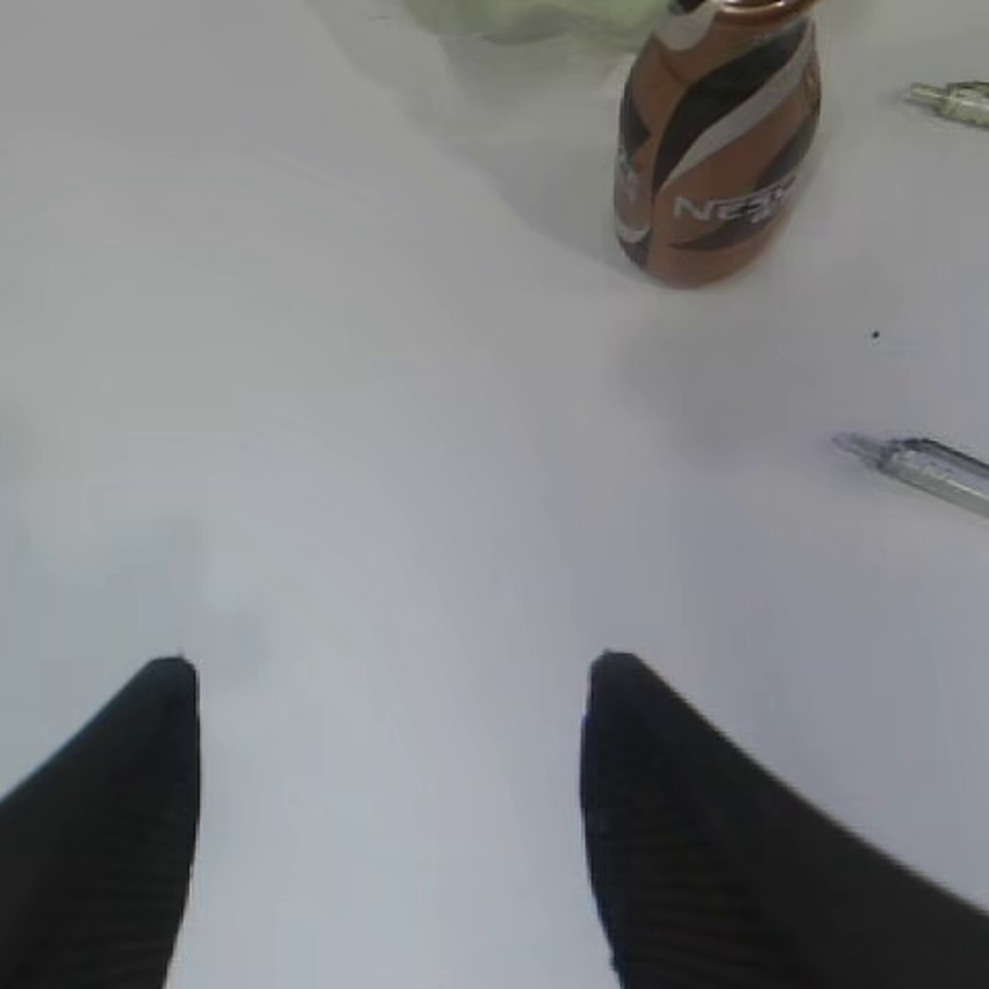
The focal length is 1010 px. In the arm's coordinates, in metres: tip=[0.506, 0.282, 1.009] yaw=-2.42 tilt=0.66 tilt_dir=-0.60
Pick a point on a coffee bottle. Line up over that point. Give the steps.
Coffee bottle: at (724, 93)
Where the gripper would land: (509, 738)
Gap right in the image ≈ 0.066 m
Gap up in the image ≈ 0.162 m
Image right, in the arm's axes = (cos(yaw), sin(yaw)) = (cos(-2.42), sin(-2.42)) = (-0.751, -0.661)
Image up, in the arm's axes = (-sin(yaw), cos(yaw)) = (0.661, -0.751)
Move = gap right * image right + gap up * image up = 0.066 * (-0.751, -0.661) + 0.162 * (0.661, -0.751) = (0.058, -0.165) m
Target = tip + move = (0.506, 0.282) + (0.058, -0.165) = (0.564, 0.117) m
Length of the move = sqrt(0.058^2 + (-0.165)^2) = 0.175 m
Lined up already (within 0.02 m)? 0.175 >= 0.02, so no
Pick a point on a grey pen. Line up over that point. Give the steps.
Grey pen: at (934, 468)
Where the gripper would land: (509, 738)
Gap right in the image ≈ 0.137 m
Gap up in the image ≈ 0.085 m
Image right, in the arm's axes = (cos(yaw), sin(yaw)) = (cos(-2.42), sin(-2.42)) = (-0.751, -0.661)
Image up, in the arm's axes = (-sin(yaw), cos(yaw)) = (0.661, -0.751)
Move = gap right * image right + gap up * image up = 0.137 * (-0.751, -0.661) + 0.085 * (0.661, -0.751) = (-0.047, -0.154) m
Target = tip + move = (0.506, 0.282) + (-0.047, -0.154) = (0.459, 0.128) m
Length of the move = sqrt((-0.047)^2 + (-0.154)^2) = 0.161 m
Lined up already (within 0.02 m)? 0.161 >= 0.02, so no
